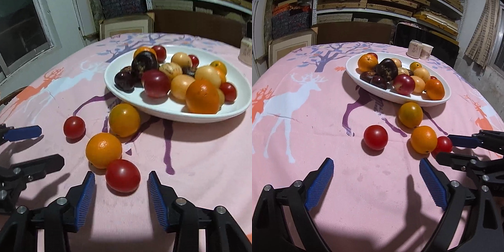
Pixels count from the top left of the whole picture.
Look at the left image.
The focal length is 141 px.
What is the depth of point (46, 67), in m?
1.074
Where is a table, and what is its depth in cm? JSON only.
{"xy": [212, 166], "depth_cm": 12.3}
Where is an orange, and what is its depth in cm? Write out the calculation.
Position in the image: (103, 150)
Edge pixels: (89, 161), (117, 138)
Size in pixels = sqrt((117 - 89)**2 + (161 - 138)**2) = 36 px
Physical size ~ 3.6 cm
Distance from the camera = focal length * physical size / size in pixels = 141 * 3.6 / 36 = 14.1 cm
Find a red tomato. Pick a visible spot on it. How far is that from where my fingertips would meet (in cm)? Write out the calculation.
Where the fingertips would meet: at (123, 177), depth ~ 12.9 cm
Red tomato: at (122, 176), depth ~ 11.7 cm
Ahead = object depth - fingertip depth = 11.7 - 12.9 = -1.2 cm
Right of the fingertips ~ -0.1 cm
Down from the fingertips ~ -0.5 cm
Total distance = sqrt(ahead**2 + right**2 + down**2) = sqrt((-1.2)**2 + (-0.1)**2 + (-0.5)**2) = 1.3 cm
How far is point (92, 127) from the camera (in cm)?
19.0
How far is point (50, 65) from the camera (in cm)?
109.6
